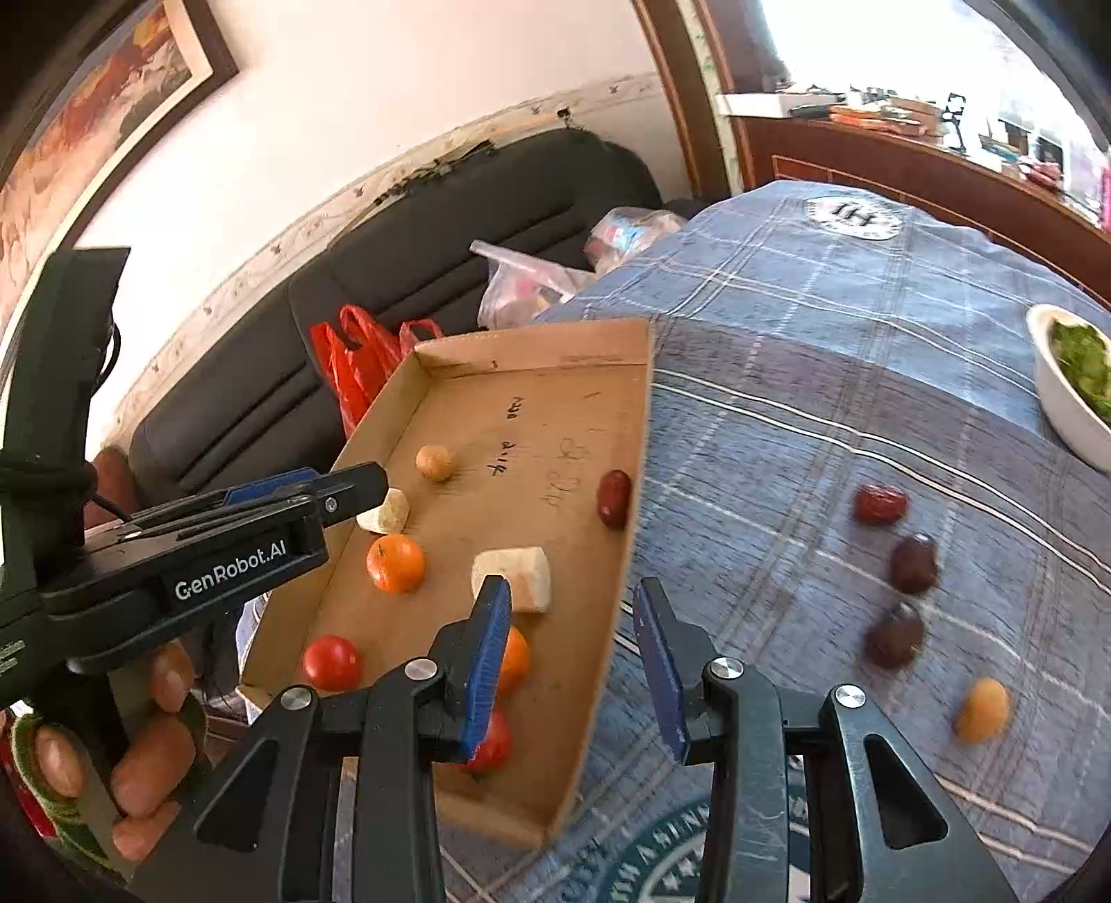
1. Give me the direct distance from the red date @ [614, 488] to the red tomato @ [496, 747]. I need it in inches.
Approx. 5.4 in
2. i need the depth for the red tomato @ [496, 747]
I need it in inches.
Approx. 5.9 in
